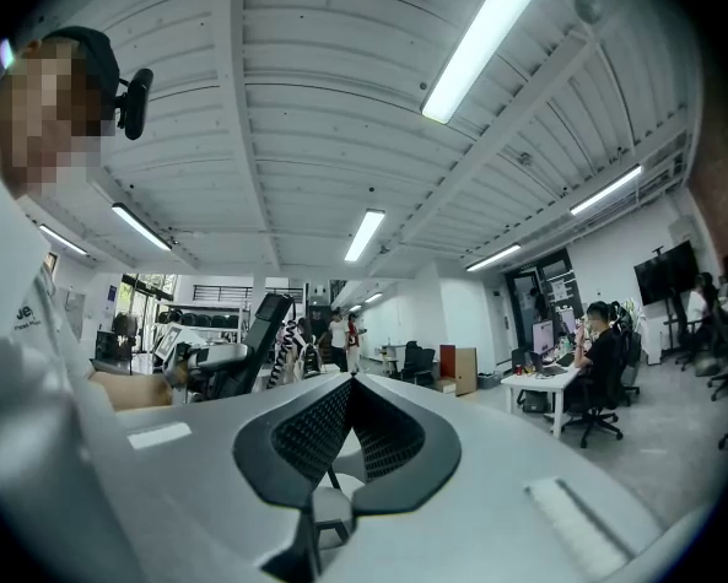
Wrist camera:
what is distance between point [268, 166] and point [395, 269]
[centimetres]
about 360.4cm

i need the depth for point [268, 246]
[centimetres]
about 269.7cm

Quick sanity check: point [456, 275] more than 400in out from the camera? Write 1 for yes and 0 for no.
0

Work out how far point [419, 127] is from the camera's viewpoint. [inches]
about 48.1in

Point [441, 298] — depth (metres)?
about 3.742m

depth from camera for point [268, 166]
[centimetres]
about 148.5cm

